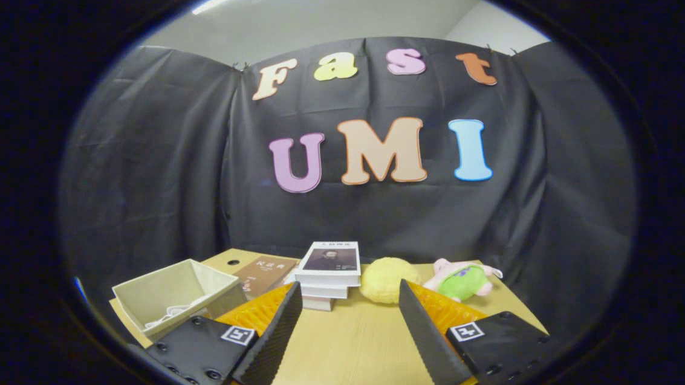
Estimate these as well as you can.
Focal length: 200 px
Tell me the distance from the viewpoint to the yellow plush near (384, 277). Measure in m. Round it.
0.44 m
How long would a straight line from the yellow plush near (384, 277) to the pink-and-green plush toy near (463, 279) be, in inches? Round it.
8 in
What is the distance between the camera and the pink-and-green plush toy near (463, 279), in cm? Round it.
36 cm
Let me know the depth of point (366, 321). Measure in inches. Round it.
14 in
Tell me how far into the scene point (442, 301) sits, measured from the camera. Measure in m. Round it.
0.09 m
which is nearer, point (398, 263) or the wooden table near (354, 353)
The wooden table near (354, 353)
